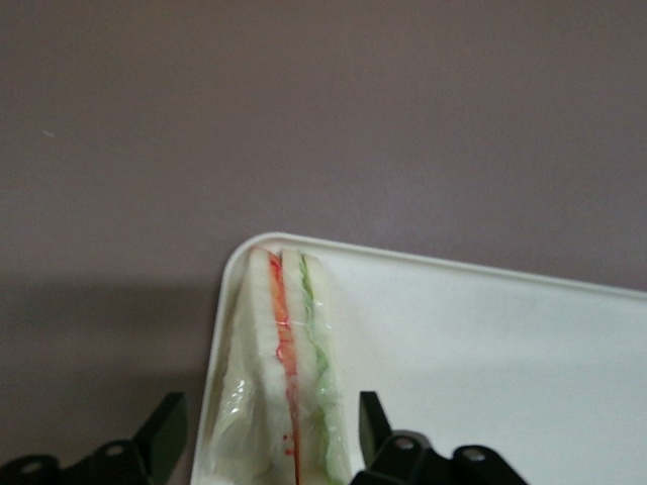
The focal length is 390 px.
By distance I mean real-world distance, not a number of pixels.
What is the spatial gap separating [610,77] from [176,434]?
40.6 cm

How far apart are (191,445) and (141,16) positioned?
0.935 feet

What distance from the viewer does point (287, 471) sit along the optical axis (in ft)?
0.605

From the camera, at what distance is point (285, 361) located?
8.25 inches

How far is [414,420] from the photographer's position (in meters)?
0.274

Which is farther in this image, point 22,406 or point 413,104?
point 413,104

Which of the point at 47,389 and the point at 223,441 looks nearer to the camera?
the point at 223,441

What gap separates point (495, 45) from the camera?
1.020 feet

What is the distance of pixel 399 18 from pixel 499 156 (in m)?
0.130

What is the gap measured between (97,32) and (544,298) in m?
0.372

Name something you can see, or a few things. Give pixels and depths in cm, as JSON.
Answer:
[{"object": "sandwich", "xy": [286, 369], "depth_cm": 20.6}]

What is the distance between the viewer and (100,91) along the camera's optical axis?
10.03 inches

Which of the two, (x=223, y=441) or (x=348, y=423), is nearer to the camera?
(x=223, y=441)

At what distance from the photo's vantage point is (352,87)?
286 mm

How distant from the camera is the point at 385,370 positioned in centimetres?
27.2

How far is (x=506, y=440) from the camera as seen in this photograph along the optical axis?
0.290m

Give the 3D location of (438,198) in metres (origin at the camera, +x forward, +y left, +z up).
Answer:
(0.293, -0.084, 0.037)

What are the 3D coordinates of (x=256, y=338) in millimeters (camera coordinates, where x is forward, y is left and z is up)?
(217, 39, -51)
